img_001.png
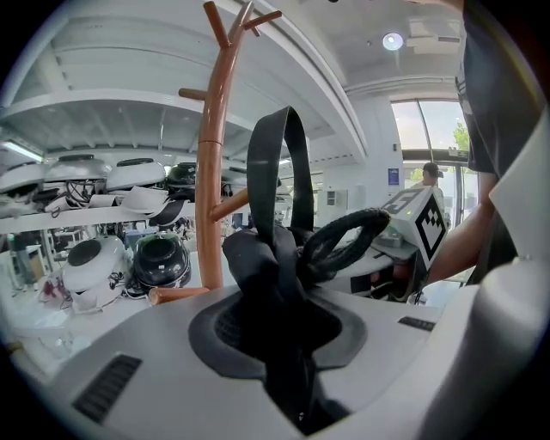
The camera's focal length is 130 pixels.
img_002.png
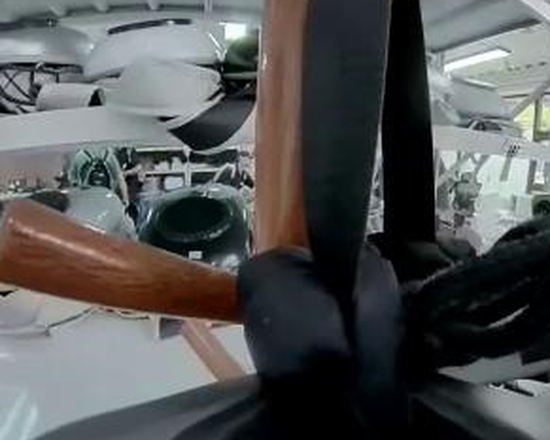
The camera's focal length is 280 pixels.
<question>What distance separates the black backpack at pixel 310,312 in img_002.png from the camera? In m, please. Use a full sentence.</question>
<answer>The range from the camera to the black backpack at pixel 310,312 in img_002.png is 0.08 m.</answer>
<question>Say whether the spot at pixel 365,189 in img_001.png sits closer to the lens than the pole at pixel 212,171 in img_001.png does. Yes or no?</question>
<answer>No.</answer>
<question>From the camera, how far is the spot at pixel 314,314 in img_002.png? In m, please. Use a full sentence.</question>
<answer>The spot at pixel 314,314 in img_002.png lies at roughly 0.08 m from the camera.</answer>
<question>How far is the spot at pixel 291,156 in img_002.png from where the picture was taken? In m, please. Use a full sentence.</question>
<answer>Measured from the camera, the spot at pixel 291,156 in img_002.png is 0.09 m away.</answer>
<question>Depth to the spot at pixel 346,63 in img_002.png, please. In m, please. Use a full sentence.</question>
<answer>The camera is separated from the spot at pixel 346,63 in img_002.png by 0.08 m.</answer>
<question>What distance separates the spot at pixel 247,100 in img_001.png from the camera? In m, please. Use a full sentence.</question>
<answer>The z-distance from the camera to the spot at pixel 247,100 in img_001.png is 1.47 m.</answer>
